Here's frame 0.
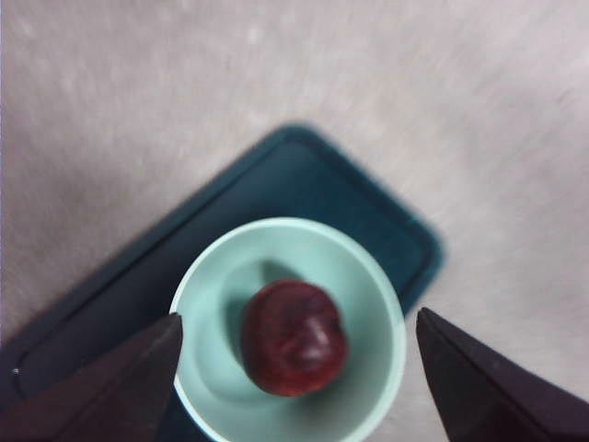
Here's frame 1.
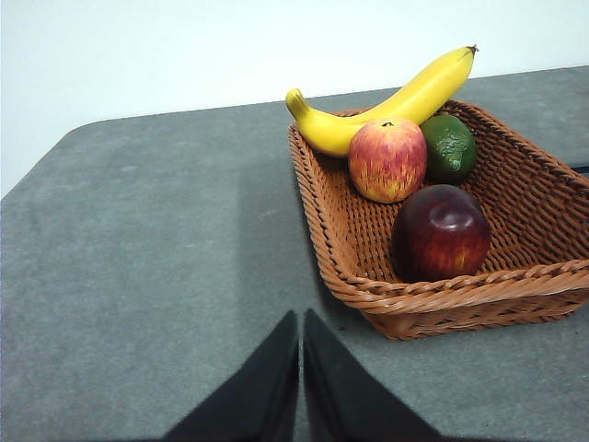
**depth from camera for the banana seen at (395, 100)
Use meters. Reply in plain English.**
The camera sees the banana seen at (395, 100) at a depth of 0.406 meters.

